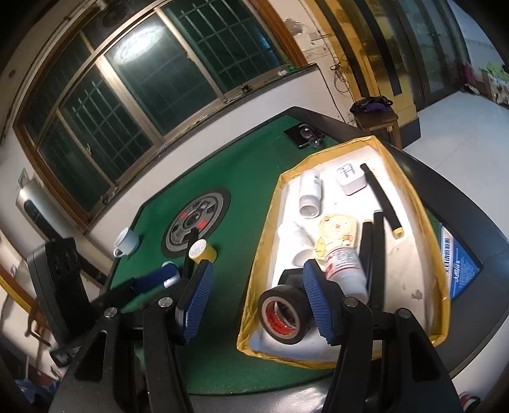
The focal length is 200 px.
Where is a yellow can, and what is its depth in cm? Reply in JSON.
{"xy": [202, 251], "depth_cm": 30.9}
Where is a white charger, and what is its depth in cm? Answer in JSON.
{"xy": [350, 181], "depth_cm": 24.8}
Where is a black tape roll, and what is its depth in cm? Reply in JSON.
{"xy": [283, 314], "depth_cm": 17.0}
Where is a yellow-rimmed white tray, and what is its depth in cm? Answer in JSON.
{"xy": [410, 191], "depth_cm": 15.7}
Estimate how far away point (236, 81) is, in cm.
133.2
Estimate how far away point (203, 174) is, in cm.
69.1
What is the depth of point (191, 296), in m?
0.080
